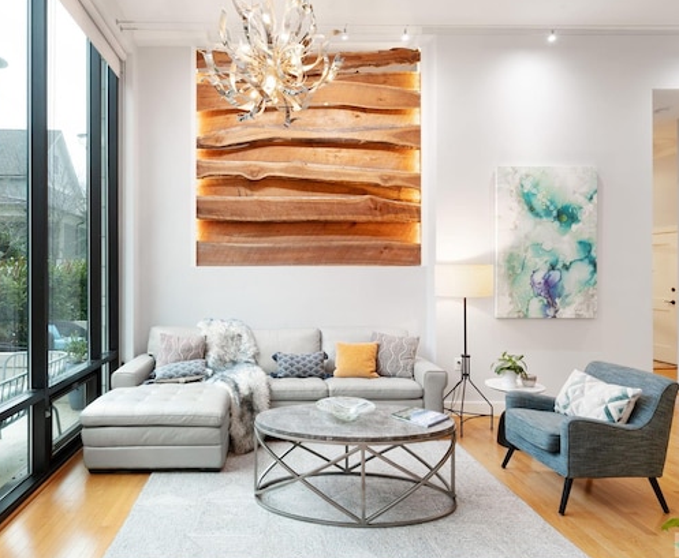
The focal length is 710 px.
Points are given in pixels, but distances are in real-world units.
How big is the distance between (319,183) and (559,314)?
2440 mm

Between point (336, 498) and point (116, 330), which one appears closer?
point (336, 498)

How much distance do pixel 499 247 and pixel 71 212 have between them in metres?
3.43

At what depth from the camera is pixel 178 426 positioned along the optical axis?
4513mm

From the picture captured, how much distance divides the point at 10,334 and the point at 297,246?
9.78 feet

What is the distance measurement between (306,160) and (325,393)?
2.19 m

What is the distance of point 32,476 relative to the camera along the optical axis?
4.27m

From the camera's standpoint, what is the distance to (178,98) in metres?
6.39

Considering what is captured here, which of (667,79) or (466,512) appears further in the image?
(667,79)

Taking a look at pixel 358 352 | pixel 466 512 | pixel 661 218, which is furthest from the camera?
pixel 661 218

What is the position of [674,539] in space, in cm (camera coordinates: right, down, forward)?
(160, 125, 335)

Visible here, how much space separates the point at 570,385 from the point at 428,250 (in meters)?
2.39

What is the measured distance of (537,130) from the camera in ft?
20.2

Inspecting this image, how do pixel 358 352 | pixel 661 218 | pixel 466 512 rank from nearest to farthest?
pixel 466 512, pixel 358 352, pixel 661 218

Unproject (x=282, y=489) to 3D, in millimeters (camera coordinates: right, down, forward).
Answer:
(-326, 1207, 4134)

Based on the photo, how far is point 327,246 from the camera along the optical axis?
645 centimetres

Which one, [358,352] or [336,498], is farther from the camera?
[358,352]

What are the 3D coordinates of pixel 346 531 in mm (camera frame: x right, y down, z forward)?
(36, 1227, 3488)

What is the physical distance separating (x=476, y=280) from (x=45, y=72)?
3.38 metres

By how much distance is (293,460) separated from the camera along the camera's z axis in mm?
4795

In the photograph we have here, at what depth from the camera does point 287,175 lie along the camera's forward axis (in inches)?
251

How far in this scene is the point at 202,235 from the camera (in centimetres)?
649

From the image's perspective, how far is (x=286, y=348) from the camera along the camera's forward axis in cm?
603
